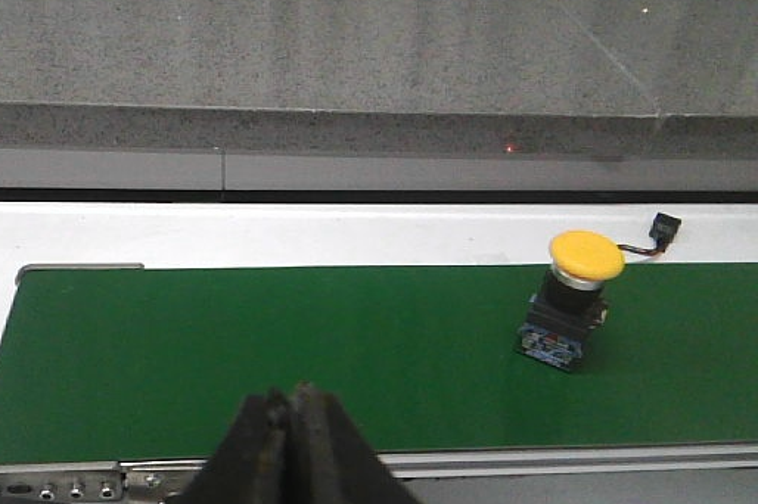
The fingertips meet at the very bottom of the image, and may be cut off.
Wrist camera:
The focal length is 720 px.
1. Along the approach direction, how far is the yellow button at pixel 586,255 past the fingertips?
Looks like 0.278 m.
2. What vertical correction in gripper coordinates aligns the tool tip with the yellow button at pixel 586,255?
It's 0.057 m down in the gripper's frame.
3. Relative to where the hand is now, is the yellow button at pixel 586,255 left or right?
right
